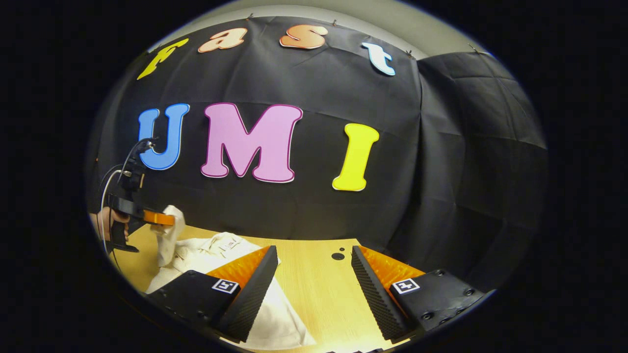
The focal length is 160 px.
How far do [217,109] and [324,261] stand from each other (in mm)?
801

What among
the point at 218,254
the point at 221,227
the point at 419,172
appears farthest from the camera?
the point at 419,172

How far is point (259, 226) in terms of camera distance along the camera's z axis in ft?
2.15

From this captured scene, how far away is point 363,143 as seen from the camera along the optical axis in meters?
0.65

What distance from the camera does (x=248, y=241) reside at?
59.7cm

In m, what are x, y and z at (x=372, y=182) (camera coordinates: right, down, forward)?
(0.276, 0.010, 0.716)

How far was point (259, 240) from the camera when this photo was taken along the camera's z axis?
25.72 inches

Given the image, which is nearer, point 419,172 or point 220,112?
point 220,112

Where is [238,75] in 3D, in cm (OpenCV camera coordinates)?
(-30.7, -47.8, 43.6)

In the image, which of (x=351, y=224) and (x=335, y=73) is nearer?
(x=335, y=73)

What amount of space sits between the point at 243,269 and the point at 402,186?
0.86 meters

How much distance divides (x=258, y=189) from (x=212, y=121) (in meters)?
0.36

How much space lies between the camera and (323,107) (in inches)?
22.17

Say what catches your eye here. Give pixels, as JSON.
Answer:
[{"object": "pinched cloth", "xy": [169, 240]}]

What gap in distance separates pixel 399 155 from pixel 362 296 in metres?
0.73

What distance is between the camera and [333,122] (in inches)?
23.20

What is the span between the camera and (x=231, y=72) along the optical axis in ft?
1.39

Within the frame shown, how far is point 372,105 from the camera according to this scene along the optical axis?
609 millimetres
